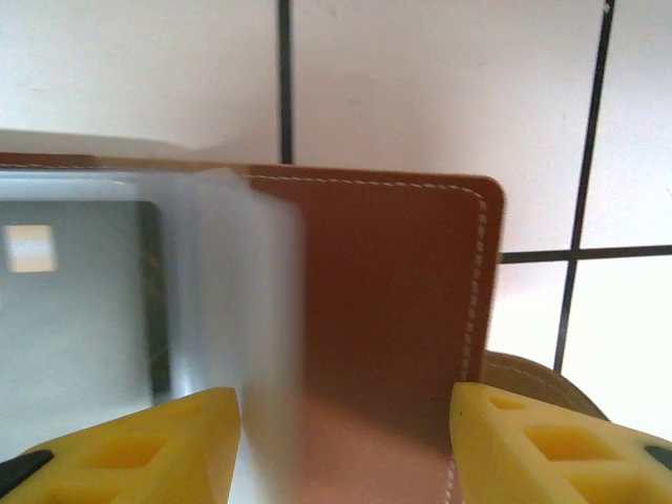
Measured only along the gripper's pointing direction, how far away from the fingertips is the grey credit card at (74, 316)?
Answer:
2.5 centimeters
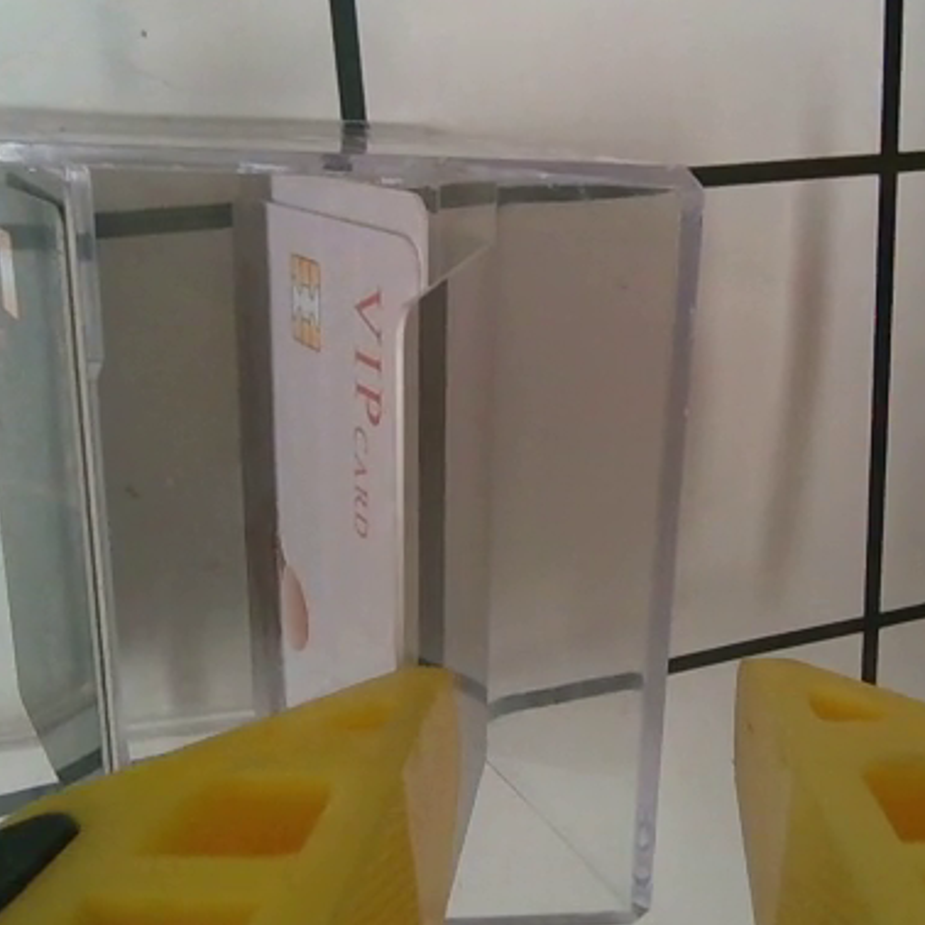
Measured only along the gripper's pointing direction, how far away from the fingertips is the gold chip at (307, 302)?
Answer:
4.2 centimeters
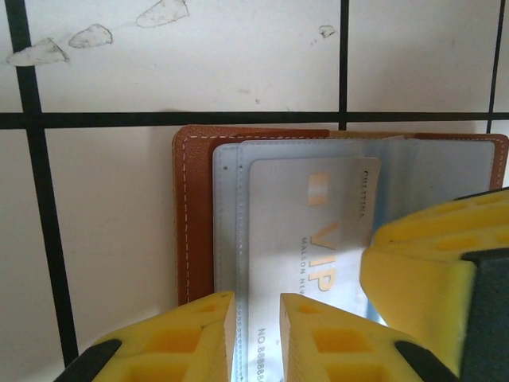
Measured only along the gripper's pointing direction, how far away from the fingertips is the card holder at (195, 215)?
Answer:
1.2 centimeters
